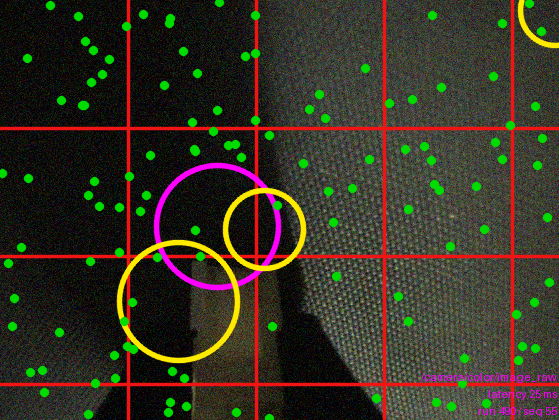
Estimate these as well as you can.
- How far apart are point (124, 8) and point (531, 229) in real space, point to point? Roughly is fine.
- Roughly 7 centimeters.
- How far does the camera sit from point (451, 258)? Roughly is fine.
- Roughly 13 centimeters.
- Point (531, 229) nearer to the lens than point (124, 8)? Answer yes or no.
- No.
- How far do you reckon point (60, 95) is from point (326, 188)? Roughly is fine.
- Roughly 4 centimeters.
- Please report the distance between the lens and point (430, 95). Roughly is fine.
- Roughly 12 centimeters.
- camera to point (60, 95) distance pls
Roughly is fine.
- Roughly 11 centimeters.
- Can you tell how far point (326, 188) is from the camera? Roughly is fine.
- Roughly 12 centimeters.
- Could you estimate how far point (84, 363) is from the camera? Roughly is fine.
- Roughly 14 centimeters.
